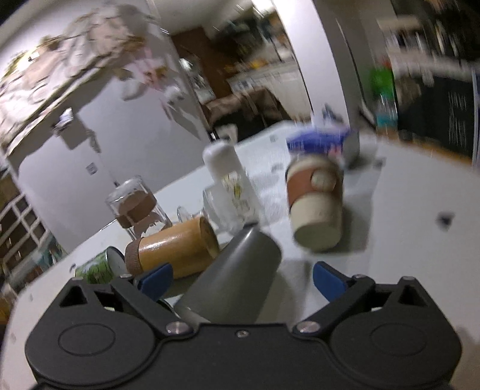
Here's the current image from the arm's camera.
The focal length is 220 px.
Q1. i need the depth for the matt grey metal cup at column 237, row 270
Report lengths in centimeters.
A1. Approx. 19.0 cm

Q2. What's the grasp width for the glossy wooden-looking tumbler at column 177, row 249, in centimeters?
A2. Approx. 6.8 cm

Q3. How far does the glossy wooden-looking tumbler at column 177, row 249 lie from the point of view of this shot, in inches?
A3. Approx. 10.2 in

